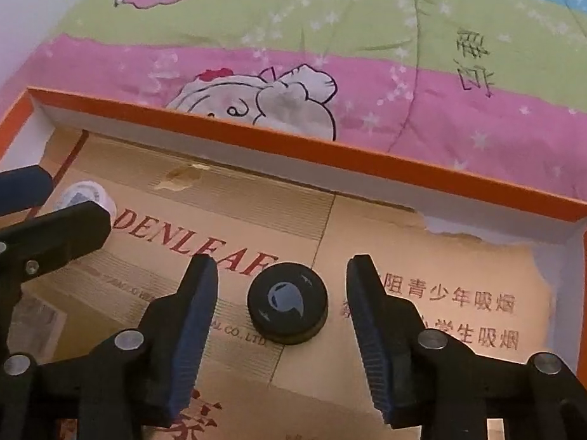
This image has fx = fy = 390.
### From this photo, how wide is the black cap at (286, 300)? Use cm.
2.9 cm

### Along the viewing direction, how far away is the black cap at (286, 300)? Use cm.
13.2 cm

